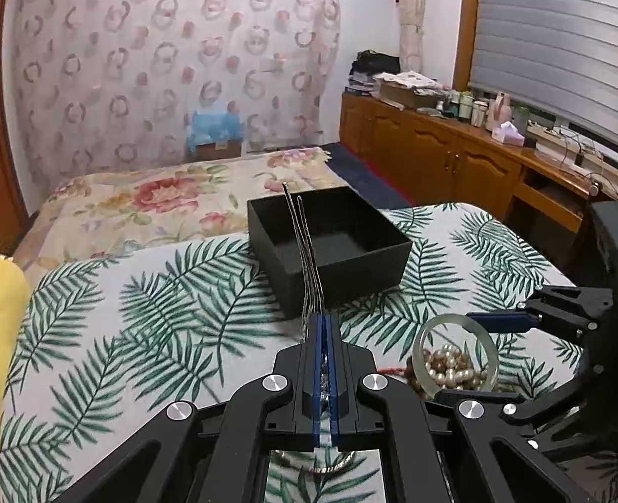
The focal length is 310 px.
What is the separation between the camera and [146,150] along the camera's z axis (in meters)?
1.770

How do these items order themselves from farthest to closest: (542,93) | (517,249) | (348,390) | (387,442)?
(542,93)
(517,249)
(348,390)
(387,442)

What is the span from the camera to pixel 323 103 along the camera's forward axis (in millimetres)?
2139

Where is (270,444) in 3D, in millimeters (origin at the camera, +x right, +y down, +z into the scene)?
(-11, 50, 68)

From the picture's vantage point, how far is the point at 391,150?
182.1cm

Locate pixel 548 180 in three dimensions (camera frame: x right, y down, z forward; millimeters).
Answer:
(1108, -325, 1075)

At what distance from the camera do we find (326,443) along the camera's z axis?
178 millimetres

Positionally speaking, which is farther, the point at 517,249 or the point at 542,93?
the point at 542,93

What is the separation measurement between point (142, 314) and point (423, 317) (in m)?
0.270

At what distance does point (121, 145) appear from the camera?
1.664 meters

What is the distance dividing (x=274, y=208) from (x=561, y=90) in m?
1.764

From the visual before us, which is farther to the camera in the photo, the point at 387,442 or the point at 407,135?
the point at 407,135

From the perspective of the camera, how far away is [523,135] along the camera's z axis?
1.268 metres

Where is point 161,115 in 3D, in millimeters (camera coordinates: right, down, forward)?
(-971, -878, 1697)

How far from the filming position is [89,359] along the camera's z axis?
20.8 centimetres

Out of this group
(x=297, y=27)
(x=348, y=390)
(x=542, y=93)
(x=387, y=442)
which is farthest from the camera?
(x=297, y=27)

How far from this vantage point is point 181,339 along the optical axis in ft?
0.792

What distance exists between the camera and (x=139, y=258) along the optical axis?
12.53 inches

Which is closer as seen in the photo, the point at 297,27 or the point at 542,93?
the point at 542,93

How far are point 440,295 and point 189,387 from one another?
0.840ft

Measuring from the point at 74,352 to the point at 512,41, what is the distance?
7.228 ft

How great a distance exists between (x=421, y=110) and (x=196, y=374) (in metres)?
1.775

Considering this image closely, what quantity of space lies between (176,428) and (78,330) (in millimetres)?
259
